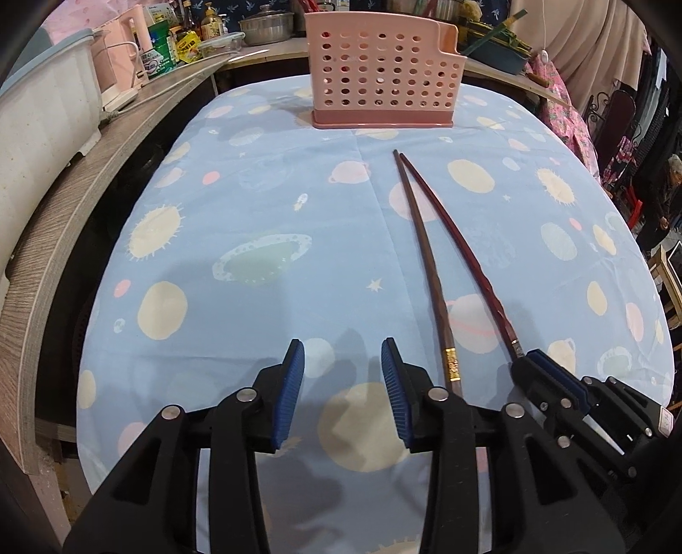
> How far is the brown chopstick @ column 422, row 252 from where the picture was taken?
7.1 inches
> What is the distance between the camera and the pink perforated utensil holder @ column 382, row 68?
8.5 inches
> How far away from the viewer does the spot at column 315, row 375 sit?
5.5 inches
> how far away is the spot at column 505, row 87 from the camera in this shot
22.6 inches
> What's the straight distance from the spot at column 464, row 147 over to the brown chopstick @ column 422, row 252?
7.0 inches
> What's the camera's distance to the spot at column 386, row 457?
4.5 inches
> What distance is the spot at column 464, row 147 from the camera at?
10.1 inches
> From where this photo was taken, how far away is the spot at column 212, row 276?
6.8 inches
